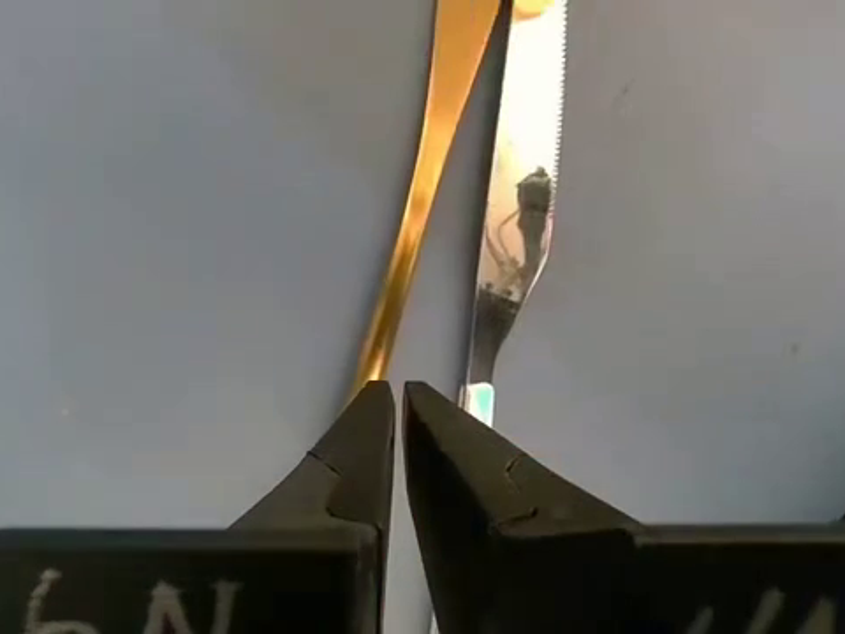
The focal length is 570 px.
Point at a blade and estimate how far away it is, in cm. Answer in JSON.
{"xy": [527, 138], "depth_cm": 12.8}
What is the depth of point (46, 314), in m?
0.138
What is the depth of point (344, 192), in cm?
13.2
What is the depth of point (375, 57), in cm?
12.4
